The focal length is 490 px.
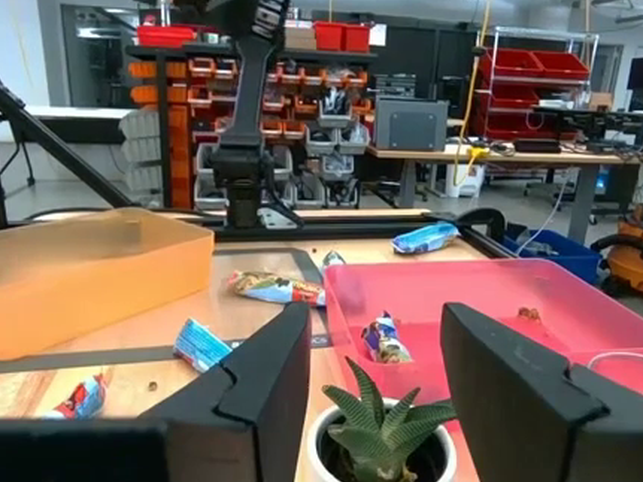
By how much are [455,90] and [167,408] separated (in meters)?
4.90

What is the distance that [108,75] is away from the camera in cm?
462.6

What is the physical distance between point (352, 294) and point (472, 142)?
236.4 cm

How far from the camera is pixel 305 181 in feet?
8.18

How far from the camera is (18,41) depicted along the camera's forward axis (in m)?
4.34

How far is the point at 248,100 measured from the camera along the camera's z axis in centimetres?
73.9

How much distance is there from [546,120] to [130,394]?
15.724 ft

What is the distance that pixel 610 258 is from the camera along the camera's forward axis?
276.4 centimetres

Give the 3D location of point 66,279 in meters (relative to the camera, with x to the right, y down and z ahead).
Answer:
(-0.233, 0.035, 0.442)

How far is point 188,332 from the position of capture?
0.44 metres

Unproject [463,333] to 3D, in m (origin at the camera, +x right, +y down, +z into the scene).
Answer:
(0.027, 0.018, 0.091)

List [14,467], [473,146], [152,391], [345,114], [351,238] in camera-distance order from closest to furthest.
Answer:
1. [14,467]
2. [152,391]
3. [351,238]
4. [345,114]
5. [473,146]

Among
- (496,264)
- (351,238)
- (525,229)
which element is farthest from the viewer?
(525,229)

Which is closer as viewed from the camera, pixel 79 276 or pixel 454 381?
pixel 454 381

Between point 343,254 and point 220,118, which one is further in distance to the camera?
point 220,118

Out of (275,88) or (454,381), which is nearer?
(454,381)

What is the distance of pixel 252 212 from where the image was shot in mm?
763

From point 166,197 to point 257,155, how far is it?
2.11 meters

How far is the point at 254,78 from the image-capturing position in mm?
739

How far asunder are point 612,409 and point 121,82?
5.24 m

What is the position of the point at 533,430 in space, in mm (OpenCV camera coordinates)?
(30, 27, 68)

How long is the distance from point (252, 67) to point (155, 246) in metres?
0.31

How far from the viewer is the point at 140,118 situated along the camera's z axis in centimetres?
268.2
